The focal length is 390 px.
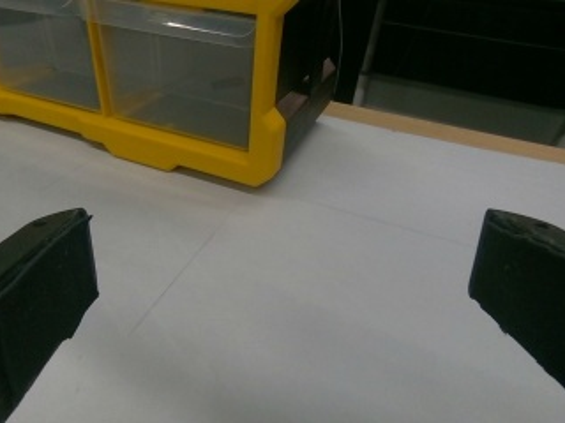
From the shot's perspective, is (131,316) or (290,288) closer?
(131,316)

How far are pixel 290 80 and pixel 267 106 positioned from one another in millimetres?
36

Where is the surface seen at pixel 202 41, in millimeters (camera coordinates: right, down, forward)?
(-44, -93, 206)

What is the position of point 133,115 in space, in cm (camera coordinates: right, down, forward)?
(-10.6, -6.8, 26.4)

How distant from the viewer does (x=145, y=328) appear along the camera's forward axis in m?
0.163

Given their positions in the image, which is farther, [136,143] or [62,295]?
[136,143]

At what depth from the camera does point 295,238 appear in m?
0.224

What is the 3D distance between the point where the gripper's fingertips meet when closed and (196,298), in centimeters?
8.6

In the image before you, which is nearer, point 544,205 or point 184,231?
point 184,231

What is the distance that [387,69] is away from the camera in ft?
4.975

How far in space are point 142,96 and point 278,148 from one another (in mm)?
102

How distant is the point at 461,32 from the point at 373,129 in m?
1.298

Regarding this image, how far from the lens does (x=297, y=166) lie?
293 mm

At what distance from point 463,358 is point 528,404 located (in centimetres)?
2.6

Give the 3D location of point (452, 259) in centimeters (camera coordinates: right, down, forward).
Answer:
(9.4, 2.7, 22.2)

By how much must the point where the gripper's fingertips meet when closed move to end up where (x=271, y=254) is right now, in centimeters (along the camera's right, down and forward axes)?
(-0.6, 1.7, 9.8)

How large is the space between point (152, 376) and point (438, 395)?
0.112 meters

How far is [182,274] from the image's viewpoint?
192 millimetres

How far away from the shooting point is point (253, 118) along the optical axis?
8.78 inches

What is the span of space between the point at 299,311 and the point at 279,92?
0.422 ft

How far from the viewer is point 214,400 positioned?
0.465ft

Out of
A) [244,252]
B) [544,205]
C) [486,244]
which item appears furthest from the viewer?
[544,205]

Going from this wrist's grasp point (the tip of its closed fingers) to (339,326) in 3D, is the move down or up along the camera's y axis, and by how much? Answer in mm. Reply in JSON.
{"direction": "down", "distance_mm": 46}

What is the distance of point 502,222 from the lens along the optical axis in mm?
88

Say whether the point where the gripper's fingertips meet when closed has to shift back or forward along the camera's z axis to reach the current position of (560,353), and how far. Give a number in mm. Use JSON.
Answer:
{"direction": "back", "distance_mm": 37}

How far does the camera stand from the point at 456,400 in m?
0.154

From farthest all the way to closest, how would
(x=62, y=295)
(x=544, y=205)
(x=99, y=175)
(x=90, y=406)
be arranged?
(x=544, y=205) → (x=99, y=175) → (x=90, y=406) → (x=62, y=295)
